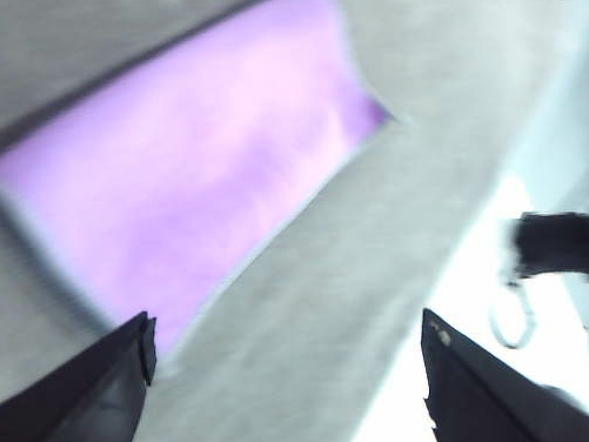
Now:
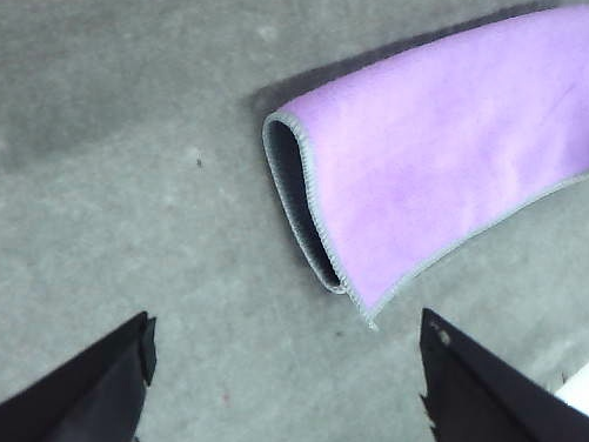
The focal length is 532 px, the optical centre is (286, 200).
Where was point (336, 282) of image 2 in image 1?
hidden
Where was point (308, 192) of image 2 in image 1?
[45, 255]
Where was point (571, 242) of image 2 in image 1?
[375, 207]
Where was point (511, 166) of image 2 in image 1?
[291, 154]
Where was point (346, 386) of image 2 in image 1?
[177, 436]
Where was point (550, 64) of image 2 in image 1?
[299, 47]
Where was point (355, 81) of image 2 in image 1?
[74, 119]
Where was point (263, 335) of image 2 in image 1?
hidden
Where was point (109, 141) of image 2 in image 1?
out of view
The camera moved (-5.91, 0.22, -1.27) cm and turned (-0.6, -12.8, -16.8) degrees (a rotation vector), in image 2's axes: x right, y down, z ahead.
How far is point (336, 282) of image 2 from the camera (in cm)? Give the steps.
In image 1: hidden, so can't triangulate
Depth by eye: about 27.4 cm
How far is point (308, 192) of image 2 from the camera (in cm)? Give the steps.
In image 1: (45, 255)
Lens distortion: small
Corrected for the turn = (45, 255) rotated by (0.6, 12.8, 16.8) degrees = (171, 195)
Disparity in x = 171 - 308 = -137 px
Pixels from centre = 171 - 286 = -115 px
Depth = (focal length * move right - pixels from centre * move ahead) / disparity = (532 * (-5.91) - (-115) * (-1.27)) / (-137) = (-3144.12 - 146.05) / (-137) = -3290.17 / (-137) = 24.0 cm
